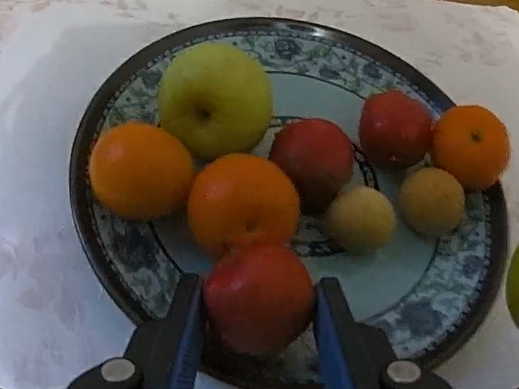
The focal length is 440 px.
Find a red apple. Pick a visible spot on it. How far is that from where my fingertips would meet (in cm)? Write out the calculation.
Where the fingertips would meet: pixel (254, 290), depth ≈ 13.1 cm
Red apple: pixel (257, 295), depth ≈ 10.3 cm
Forward = object depth − fingertip depth = 10.3 − 13.1 = -2.8 cm
Right of the fingertips ≈ 0.1 cm
Down from the fingertips ≈ -0.6 cm
Distance = √(forward² + right² + down²) = √((-2.8)² + 0.1² + (-0.6)²) = 2.9 cm
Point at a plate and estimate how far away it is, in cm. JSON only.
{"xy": [479, 288], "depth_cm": 14.3}
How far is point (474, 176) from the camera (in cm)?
15.9
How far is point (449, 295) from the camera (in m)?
0.146
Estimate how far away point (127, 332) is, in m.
0.132
